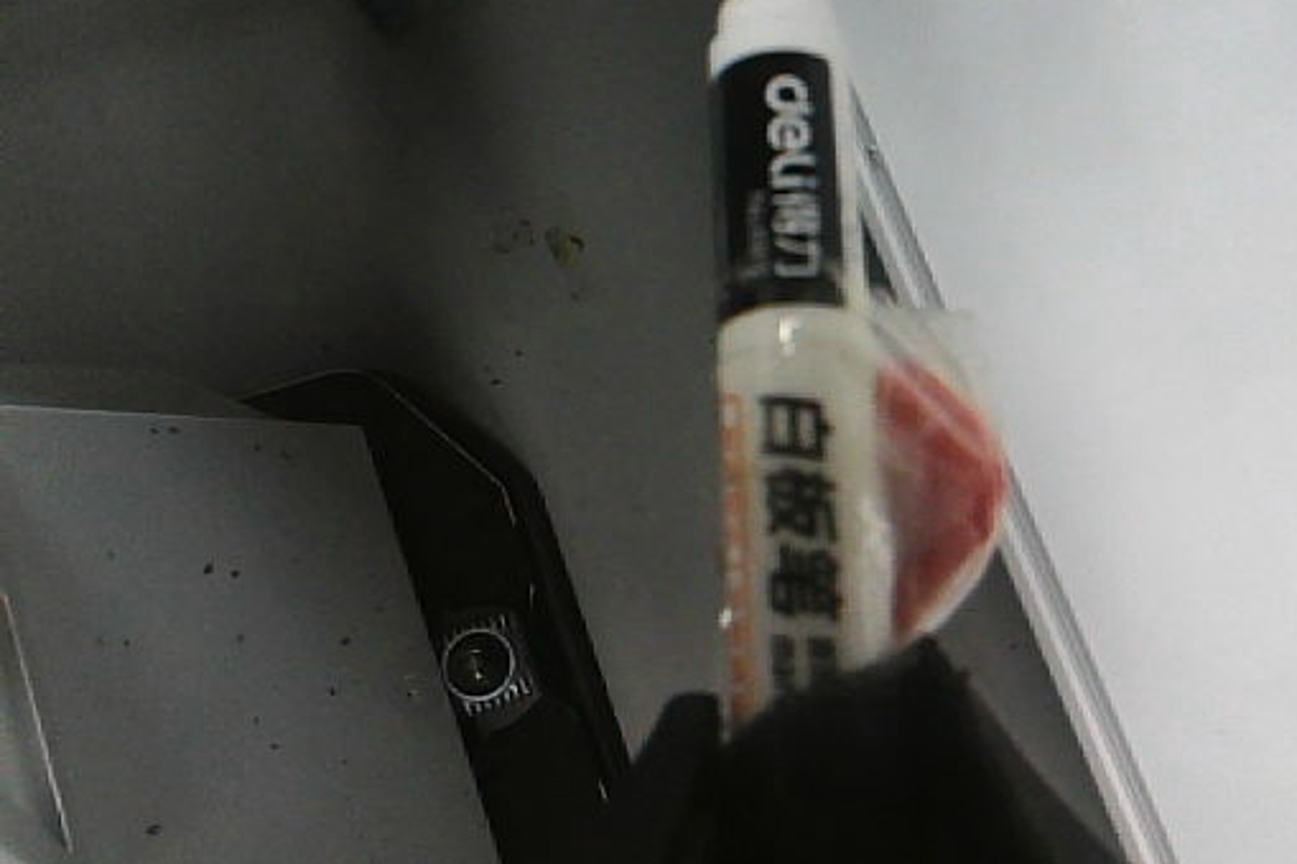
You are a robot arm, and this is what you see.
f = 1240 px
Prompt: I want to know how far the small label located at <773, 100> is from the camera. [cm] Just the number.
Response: 12.3

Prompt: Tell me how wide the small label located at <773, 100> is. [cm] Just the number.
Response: 1.1

